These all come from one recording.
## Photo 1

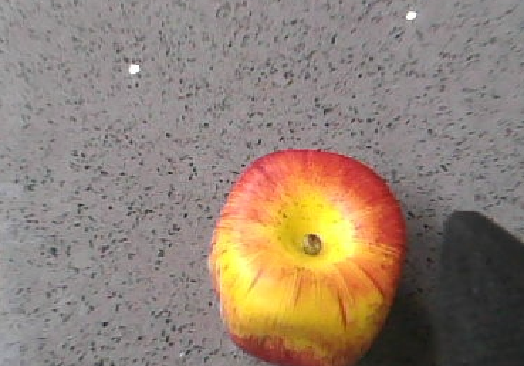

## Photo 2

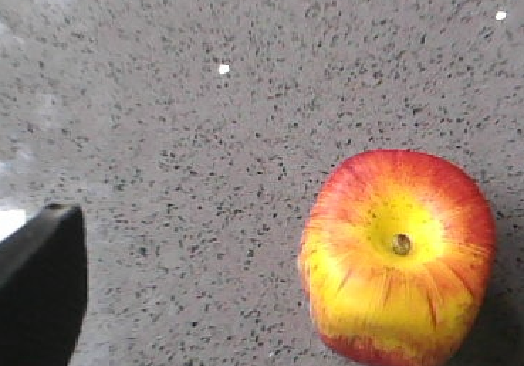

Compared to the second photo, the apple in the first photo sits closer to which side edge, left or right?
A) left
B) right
A) left
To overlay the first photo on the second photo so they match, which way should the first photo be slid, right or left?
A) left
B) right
B) right
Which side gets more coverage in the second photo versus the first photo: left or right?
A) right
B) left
B) left
